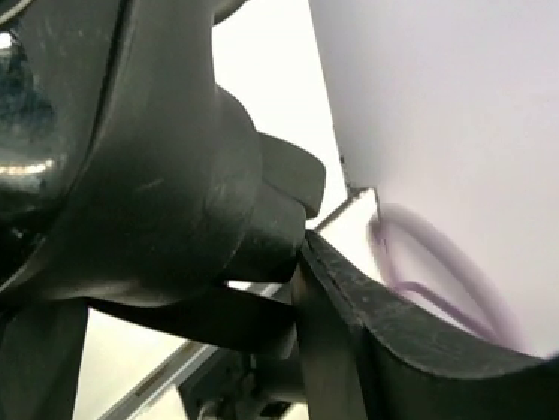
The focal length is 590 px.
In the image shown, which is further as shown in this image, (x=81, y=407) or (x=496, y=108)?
(x=496, y=108)

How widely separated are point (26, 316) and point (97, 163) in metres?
0.03

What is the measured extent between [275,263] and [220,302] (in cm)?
1.5

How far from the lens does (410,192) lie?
2.328ft

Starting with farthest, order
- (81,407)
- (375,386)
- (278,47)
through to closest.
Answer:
(278,47), (81,407), (375,386)

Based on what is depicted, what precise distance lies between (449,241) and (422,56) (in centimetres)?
21.8

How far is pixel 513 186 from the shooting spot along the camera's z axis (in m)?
0.65

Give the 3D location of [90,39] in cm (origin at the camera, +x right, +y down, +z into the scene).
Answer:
(-2.5, -2.3, 7.4)

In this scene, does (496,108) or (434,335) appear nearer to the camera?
(434,335)

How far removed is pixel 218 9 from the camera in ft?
0.34

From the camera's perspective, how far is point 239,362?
468mm

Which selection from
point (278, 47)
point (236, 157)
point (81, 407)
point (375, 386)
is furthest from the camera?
point (278, 47)

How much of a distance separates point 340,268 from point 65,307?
0.06m

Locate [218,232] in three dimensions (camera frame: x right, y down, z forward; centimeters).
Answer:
(-1.1, 0.4, 10.7)

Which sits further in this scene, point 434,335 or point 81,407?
point 81,407

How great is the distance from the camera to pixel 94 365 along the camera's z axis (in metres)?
0.35

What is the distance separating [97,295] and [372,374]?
49 mm

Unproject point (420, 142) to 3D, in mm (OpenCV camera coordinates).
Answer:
(159, -77, 680)

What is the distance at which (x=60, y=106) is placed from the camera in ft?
0.24

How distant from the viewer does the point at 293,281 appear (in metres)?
0.14

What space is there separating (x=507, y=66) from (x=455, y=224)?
18.9 cm

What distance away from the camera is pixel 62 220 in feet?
0.24

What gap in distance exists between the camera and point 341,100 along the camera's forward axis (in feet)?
2.30
